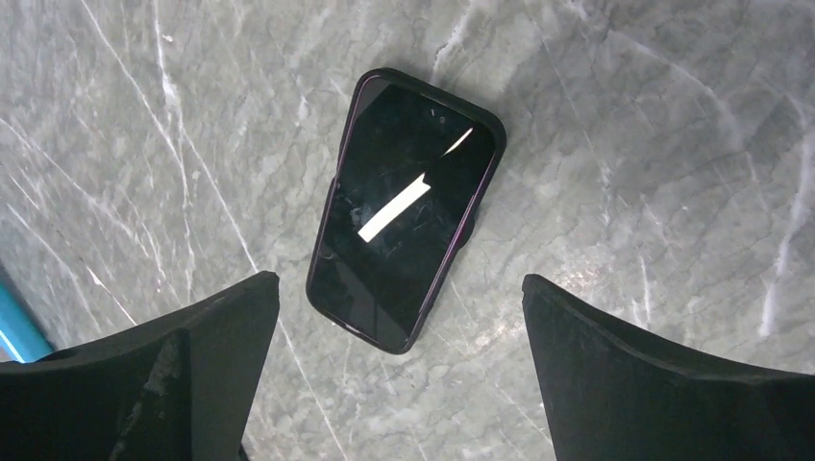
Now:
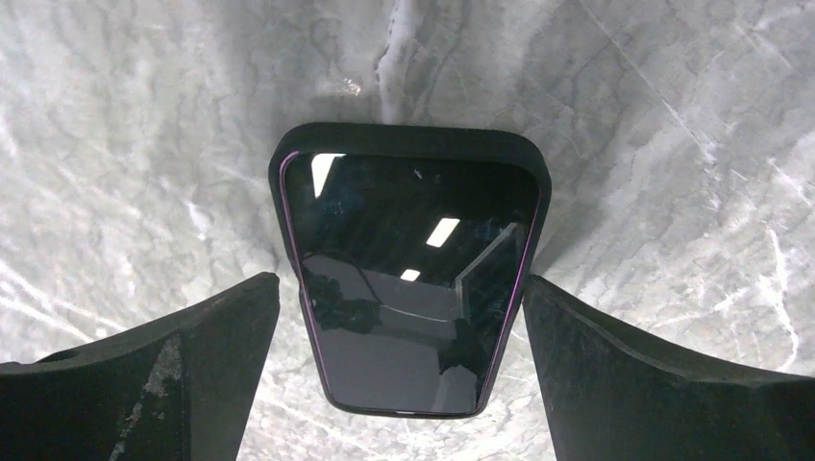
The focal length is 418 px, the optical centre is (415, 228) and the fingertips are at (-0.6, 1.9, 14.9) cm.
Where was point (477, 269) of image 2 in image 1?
[442, 197]
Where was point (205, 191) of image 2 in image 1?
[316, 93]
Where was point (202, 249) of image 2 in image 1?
[292, 132]
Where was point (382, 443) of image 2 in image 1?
[319, 375]
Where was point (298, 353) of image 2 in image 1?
[304, 246]
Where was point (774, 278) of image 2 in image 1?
[641, 305]
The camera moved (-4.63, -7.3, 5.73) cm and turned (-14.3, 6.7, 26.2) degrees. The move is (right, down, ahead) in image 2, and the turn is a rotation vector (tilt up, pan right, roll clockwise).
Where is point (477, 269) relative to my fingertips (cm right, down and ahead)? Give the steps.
Same point in image 1: (442, 197)
Lens distortion: small
Without the rotation = (442, 197) rotated by (14.3, -6.7, -26.2) degrees = (353, 93)
Disparity in y = 93 - 269 = -176 px
Pixels from centre = 93 - 228 = -135 px
Depth = (focal length * move down - pixels from centre * move ahead) / disparity = (418 * (-7.3) - (-135) * 5.73) / (-176) = (-3051.4 - (-773.55)) / (-176) = -2277.85 / (-176) = 12.9 cm
Right of the camera = (x - centre x) * depth / focal length = (477 - 415) * 12.9 / 418 = 1.9 cm
Down from the camera = (y - centre y) * depth / focal length = (269 - 228) * 12.9 / 418 = 1.3 cm
From the fingertips = (right, down, depth) - fingertips = (1.9, 1.3, 12.9) - (-0.6, 1.9, 14.9) = (2.5, -0.6, -2.0) cm
If I closed now, would that point be between the fingertips? no
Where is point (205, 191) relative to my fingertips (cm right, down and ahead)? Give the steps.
Same point in image 1: (316, 93)
Lens distortion: small
Without the rotation = (316, 93) rotated by (14.3, -6.7, -26.2) degrees = (166, 42)
Disparity in y = 42 - 191 = -149 px
Pixels from centre = 42 - 228 = -186 px
Depth = (focal length * move down - pixels from centre * move ahead) / disparity = (418 * (-7.3) - (-186) * 5.73) / (-149) = (-3051.4 - (-1065.78)) / (-149) = -1985.62 / (-149) = 13.3 cm
Right of the camera = (x - centre x) * depth / focal length = (205 - 415) * 13.3 / 418 = -6.7 cm
Down from the camera = (y - centre y) * depth / focal length = (191 - 228) * 13.3 / 418 = -1.2 cm
From the fingertips = (right, down, depth) - fingertips = (-6.7, -1.2, 13.3) - (-0.6, 1.9, 14.9) = (-6.1, -3.1, -1.6) cm
If I closed now, would that point be between the fingertips? no
